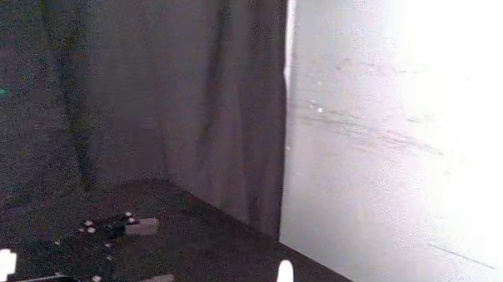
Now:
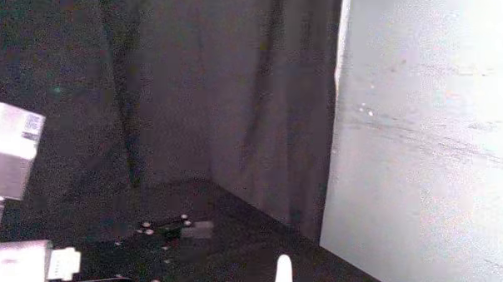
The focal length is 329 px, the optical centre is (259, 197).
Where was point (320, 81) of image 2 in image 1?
[270, 80]
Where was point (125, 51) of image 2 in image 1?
[68, 50]
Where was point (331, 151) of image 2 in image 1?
[285, 148]
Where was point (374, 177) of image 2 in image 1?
[326, 171]
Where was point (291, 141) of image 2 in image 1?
[246, 139]
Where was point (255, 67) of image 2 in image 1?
[206, 66]
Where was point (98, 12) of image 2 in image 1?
[36, 9]
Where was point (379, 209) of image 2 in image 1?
[332, 201]
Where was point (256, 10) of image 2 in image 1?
[203, 9]
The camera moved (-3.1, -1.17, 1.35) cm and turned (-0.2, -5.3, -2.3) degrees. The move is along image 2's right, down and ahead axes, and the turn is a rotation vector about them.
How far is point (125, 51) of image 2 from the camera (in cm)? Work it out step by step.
Same point in image 1: (68, 50)
Lens distortion: small
With the camera's turn undone = (68, 50) rotated by (0.2, 5.3, 2.3) degrees = (112, 49)
Shift in x = 112 − 125 = -13 px
Pixels from centre = 112 − 259 = -147 px
Depth = (focal length × move right − pixels from centre × move ahead) ÷ shift = (329 × (-3.1) − (-147) × 1.35) ÷ (-13) = (-1019.9 − (-198.45)) ÷ (-13) = -821.45 ÷ (-13) = 63.2 cm
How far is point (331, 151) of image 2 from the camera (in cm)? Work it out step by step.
Same point in image 1: (285, 148)
Lens distortion: small
With the camera's turn undone = (285, 148) rotated by (0.2, 5.3, 2.3) degrees = (318, 148)
Shift in x = 318 − 331 = -13 px
Pixels from centre = 318 − 259 = 59 px
Depth = (focal length × move right − pixels from centre × move ahead) ÷ shift = (329 × (-3.1) − 59 × 1.35) ÷ (-13) = (-1019.9 − 79.65) ÷ (-13) = -1099.55 ÷ (-13) = 84.6 cm
